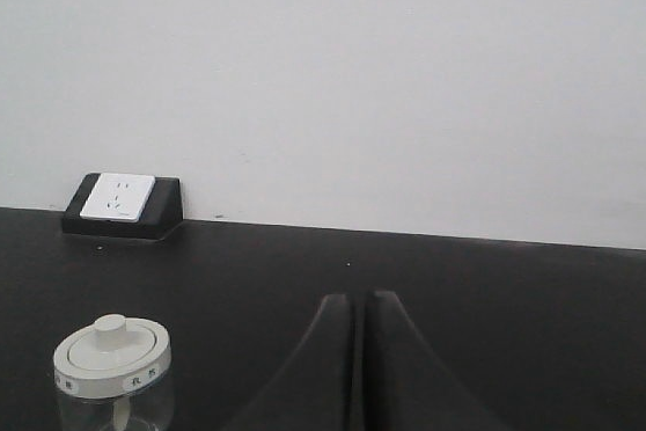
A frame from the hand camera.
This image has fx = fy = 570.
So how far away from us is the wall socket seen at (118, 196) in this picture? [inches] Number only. 33.6
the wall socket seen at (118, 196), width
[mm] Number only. 87
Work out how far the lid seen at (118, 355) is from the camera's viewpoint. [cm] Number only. 41.4
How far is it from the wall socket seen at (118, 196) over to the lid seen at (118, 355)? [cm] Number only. 48.8
